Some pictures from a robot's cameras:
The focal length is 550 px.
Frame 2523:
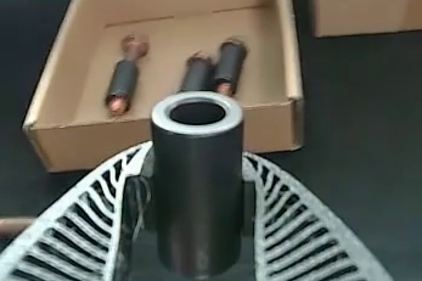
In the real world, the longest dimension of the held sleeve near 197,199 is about four centimetres.
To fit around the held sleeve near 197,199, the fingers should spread two centimetres.
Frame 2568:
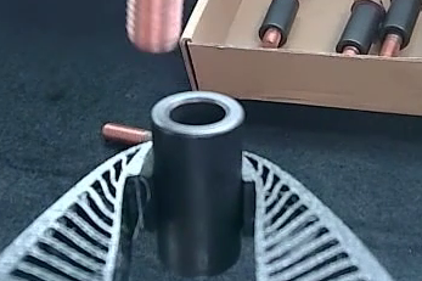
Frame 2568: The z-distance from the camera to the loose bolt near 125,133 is thirty centimetres.
